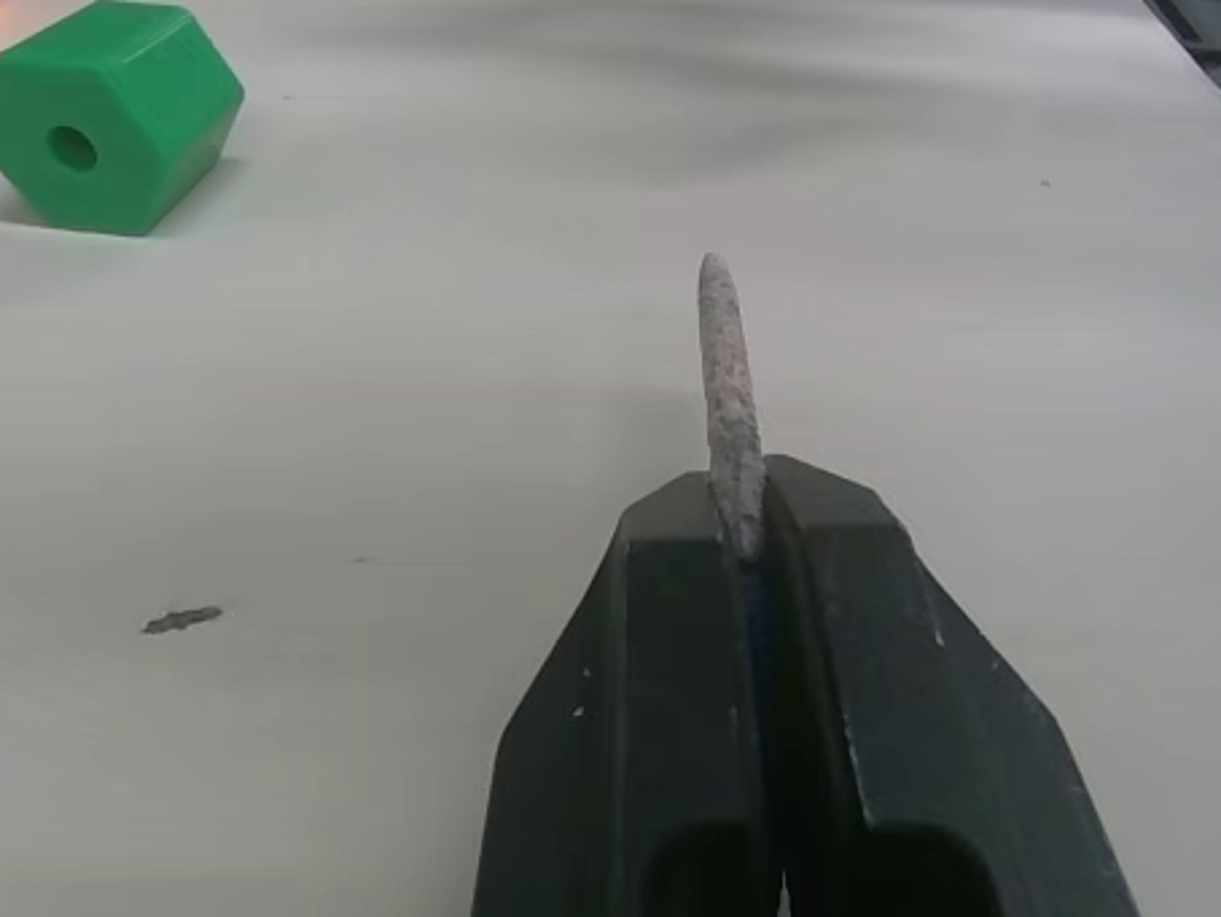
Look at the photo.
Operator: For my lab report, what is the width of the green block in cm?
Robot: approximately 3.9 cm
